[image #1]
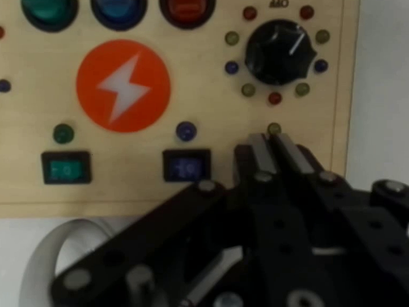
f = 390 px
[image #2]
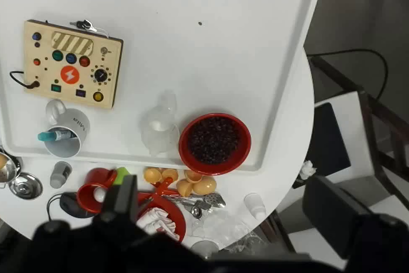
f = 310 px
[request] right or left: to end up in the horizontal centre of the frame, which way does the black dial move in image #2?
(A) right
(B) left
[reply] (A)
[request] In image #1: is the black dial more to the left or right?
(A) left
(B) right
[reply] (B)
